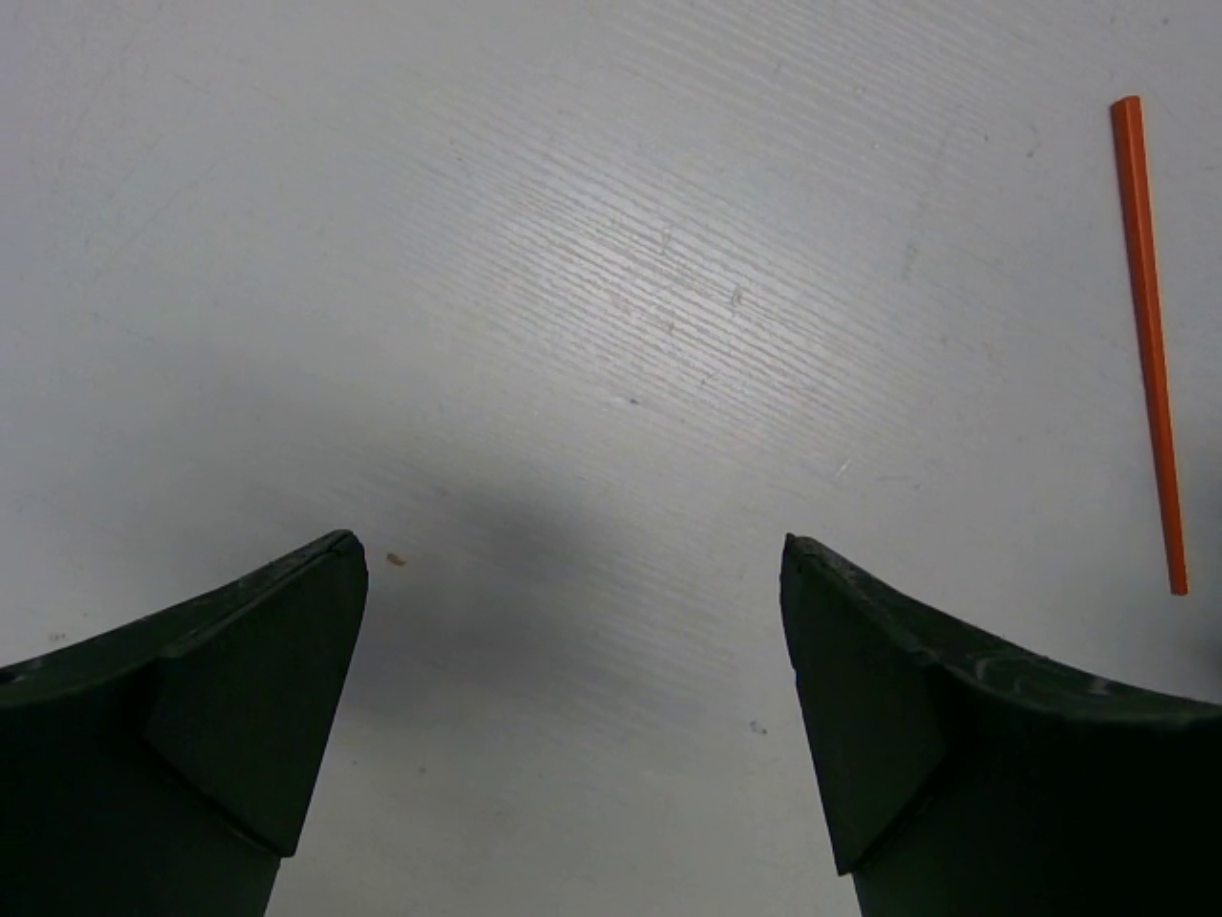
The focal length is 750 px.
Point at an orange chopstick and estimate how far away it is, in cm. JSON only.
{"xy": [1127, 113], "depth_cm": 26.2}
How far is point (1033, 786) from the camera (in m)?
0.061
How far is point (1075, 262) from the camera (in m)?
0.272
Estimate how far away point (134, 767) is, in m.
0.077
